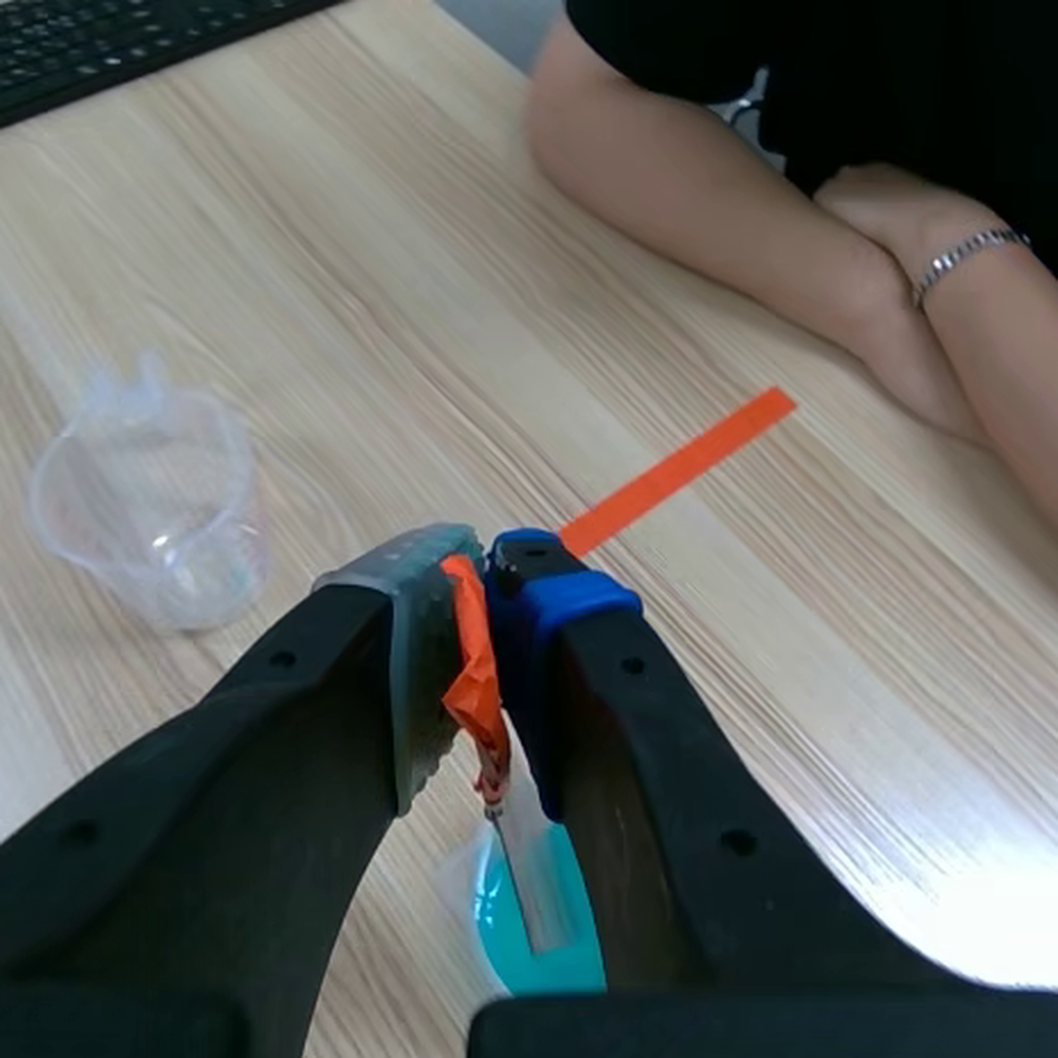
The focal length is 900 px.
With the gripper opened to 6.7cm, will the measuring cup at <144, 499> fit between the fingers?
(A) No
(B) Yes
(A)
